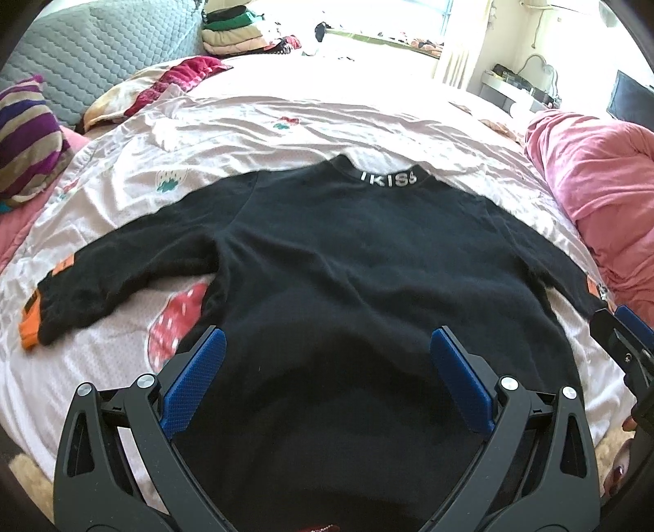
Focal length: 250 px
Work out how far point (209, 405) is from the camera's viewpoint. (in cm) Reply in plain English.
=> From the viewpoint of this photo, point (209, 405) is 13.2 cm away.
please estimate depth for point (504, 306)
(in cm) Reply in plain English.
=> The depth of point (504, 306) is 22.8 cm.
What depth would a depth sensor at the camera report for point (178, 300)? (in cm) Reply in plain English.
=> From the lens, point (178, 300) is about 19.4 cm away.
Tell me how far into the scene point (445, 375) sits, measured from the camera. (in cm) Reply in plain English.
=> Point (445, 375) has a depth from the camera of 9.2 cm.
